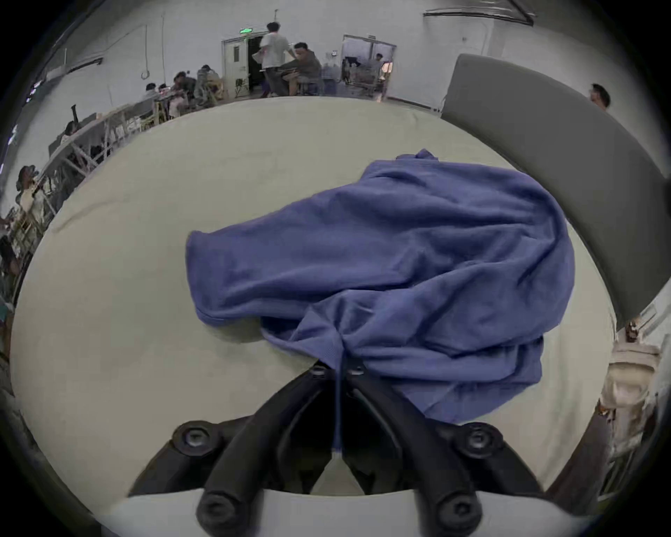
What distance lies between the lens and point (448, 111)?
0.831m
